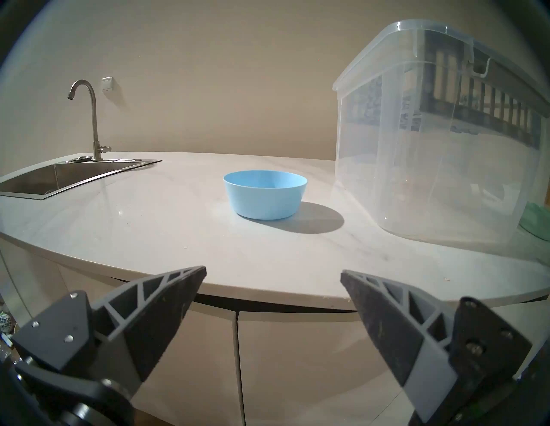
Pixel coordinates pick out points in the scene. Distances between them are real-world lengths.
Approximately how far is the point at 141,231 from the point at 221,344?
156 millimetres

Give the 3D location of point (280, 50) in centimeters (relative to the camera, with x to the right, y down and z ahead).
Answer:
(3.3, -80.6, 95.9)

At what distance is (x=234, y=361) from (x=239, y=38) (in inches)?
49.99

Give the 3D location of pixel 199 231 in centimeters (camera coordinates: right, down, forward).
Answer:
(-8.5, 2.3, 23.7)

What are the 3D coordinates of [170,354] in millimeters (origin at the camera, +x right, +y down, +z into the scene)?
(-93, 129, 168)

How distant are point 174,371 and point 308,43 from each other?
4.222 ft

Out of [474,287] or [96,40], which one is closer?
[474,287]

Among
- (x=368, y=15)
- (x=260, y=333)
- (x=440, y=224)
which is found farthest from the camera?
(x=368, y=15)

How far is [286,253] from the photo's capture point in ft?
0.670

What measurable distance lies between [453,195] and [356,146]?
18.6 centimetres

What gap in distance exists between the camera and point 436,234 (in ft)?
0.774

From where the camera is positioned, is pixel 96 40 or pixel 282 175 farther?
pixel 96 40

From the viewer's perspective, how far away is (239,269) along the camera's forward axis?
17.6cm

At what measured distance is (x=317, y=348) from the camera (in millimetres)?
153

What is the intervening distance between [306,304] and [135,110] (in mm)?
1386

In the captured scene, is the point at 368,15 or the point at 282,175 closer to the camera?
the point at 282,175

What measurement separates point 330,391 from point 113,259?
23.0cm

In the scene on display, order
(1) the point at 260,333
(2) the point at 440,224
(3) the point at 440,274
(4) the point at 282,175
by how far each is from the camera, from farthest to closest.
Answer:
(4) the point at 282,175
(2) the point at 440,224
(3) the point at 440,274
(1) the point at 260,333

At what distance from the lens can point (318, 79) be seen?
1.009 meters

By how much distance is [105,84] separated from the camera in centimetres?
100.6

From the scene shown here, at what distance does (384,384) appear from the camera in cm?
15.7

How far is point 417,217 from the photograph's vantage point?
0.761 ft

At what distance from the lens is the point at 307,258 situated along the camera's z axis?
19.7 centimetres
